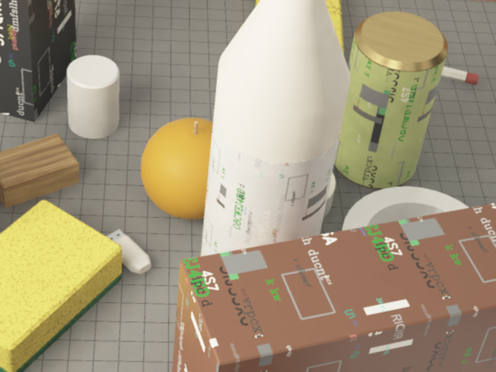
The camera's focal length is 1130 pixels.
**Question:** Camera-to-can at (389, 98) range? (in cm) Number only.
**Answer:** 78.6

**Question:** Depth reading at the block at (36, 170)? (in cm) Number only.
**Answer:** 80.3

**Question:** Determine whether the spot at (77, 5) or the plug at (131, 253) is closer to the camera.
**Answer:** plug at (131, 253)

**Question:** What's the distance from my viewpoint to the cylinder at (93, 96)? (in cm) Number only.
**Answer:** 83.3

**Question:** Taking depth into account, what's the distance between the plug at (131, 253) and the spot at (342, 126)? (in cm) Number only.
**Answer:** 18.5

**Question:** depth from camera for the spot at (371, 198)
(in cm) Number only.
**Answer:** 81.1

